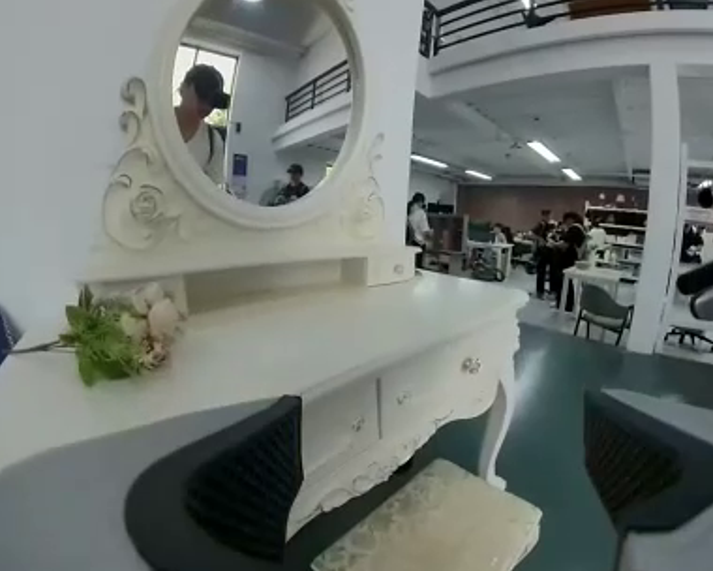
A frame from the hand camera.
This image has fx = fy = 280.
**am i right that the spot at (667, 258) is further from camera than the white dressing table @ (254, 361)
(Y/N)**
Y.

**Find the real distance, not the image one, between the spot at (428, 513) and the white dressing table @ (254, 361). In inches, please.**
Around 16.3 in.

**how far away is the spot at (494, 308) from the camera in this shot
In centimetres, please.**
Around 52.4 cm.

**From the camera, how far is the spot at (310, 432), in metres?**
Around 0.327 m.

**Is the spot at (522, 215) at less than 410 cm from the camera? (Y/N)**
N.

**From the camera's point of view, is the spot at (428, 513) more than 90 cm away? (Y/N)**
N.

